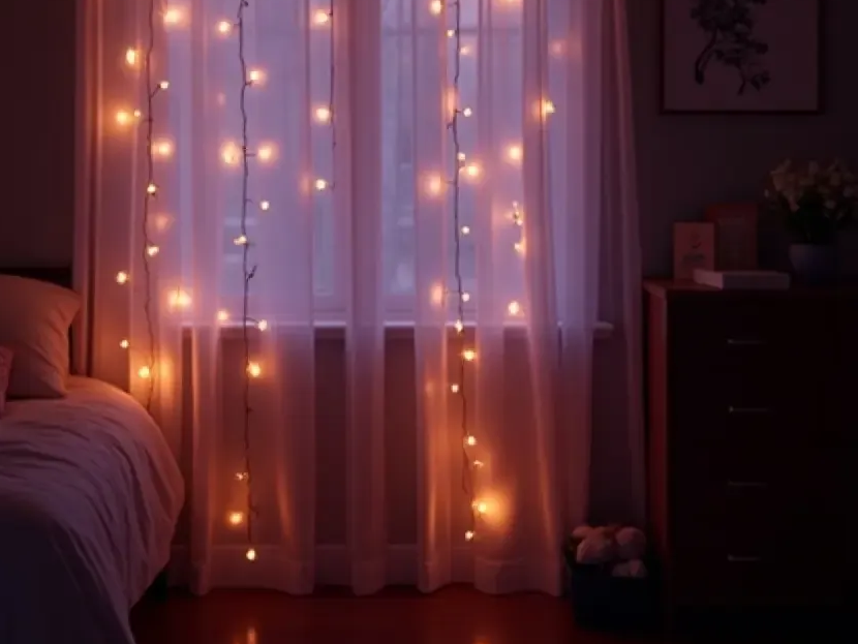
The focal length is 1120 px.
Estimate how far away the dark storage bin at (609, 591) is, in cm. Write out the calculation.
Endpoints: (568, 591), (656, 591)
Physical size ≈ 26.1 cm
Apparent size = 656 − 568 = 88 px
Depth = focal length × physical size ÷ apparent size = 1120 × 26.1 ÷ 88 = 332.2 cm
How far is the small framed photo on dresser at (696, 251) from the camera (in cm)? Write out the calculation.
Endpoints: (690, 221), (690, 281)
Physical size ≈ 18.9 cm
Apparent size = 281 − 221 = 60 px
Depth = focal length × physical size ÷ apparent size = 1120 × 18.9 ÷ 60 = 352.8 cm
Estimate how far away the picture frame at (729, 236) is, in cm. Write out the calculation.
Endpoints: (731, 203), (731, 270)
Physical size ≈ 21.4 cm
Apparent size = 270 − 203 = 67 px
Depth = focal length × physical size ÷ apparent size = 1120 × 21.4 ÷ 67 = 357.7 cm
